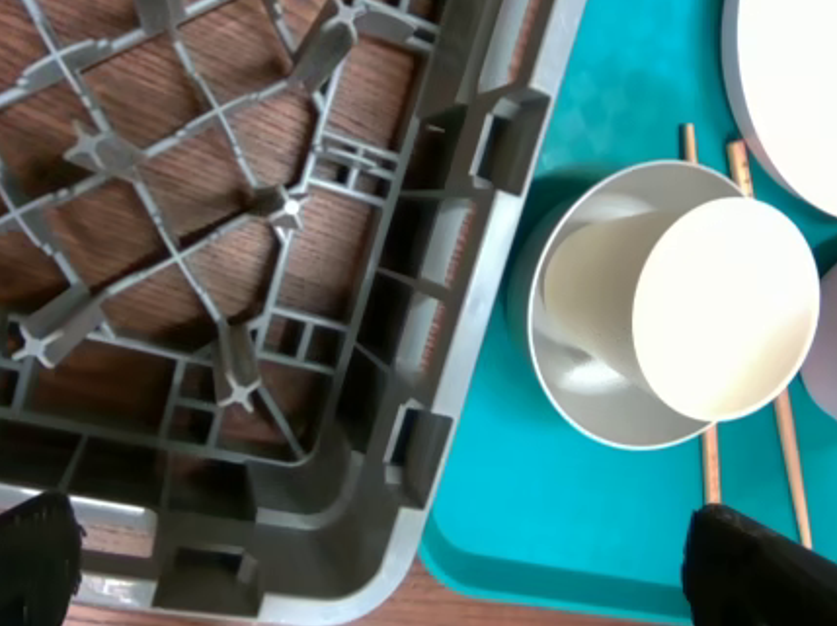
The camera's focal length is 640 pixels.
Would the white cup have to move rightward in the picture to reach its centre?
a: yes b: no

b

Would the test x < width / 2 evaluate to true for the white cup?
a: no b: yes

a

